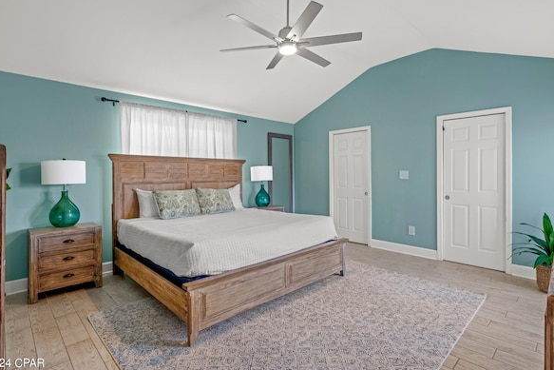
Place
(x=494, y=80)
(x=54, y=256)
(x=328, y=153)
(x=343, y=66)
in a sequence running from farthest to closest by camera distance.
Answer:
(x=328, y=153) → (x=343, y=66) → (x=494, y=80) → (x=54, y=256)

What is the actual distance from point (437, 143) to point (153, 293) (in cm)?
409

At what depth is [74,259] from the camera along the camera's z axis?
10.2 feet

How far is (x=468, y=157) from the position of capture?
12.6 feet

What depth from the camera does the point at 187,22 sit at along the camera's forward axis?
303 cm

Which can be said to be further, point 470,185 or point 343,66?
point 343,66

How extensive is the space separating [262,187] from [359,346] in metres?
3.51

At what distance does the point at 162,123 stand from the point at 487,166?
4.55m

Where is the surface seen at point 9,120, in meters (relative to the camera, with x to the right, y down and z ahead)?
(-2.90, -0.70, 3.10)

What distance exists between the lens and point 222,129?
497 centimetres

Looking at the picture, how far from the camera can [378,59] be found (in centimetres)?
452

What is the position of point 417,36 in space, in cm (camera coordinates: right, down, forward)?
(188, -198, 373)

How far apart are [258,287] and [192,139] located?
2.87 meters

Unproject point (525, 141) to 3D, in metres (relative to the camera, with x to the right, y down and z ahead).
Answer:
(2.97, -0.53, 3.37)

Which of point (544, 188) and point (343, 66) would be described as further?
point (343, 66)

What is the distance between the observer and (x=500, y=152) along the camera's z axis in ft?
11.7

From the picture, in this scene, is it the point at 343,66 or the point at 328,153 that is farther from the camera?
the point at 328,153

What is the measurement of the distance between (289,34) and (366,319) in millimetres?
2539

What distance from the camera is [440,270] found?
3709mm

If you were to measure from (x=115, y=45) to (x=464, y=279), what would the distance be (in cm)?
483

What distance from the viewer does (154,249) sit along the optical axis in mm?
2620

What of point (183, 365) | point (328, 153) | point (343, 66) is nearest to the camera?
point (183, 365)

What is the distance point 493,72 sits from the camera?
3.56 meters
